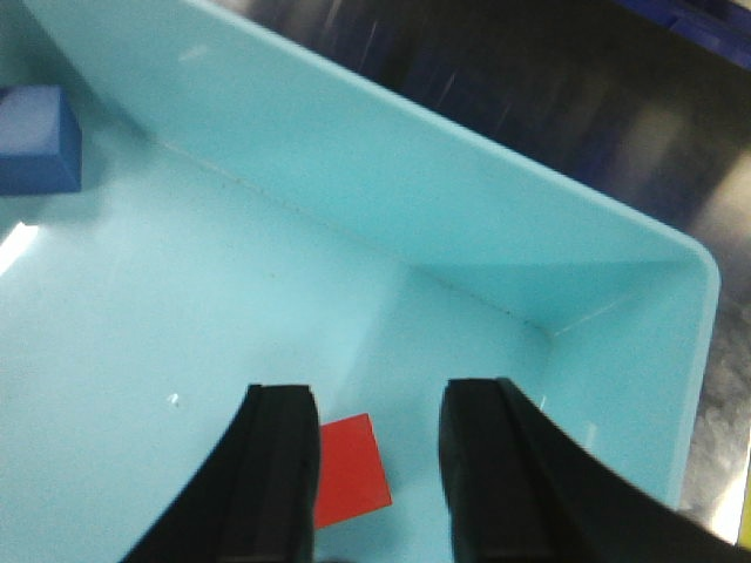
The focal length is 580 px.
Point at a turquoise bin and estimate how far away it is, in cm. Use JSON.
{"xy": [277, 223], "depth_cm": 29.7}
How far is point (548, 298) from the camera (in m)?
0.276
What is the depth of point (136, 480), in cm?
24.0
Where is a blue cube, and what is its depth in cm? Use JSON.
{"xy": [40, 131], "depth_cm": 25.2}
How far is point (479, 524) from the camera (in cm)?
7.7
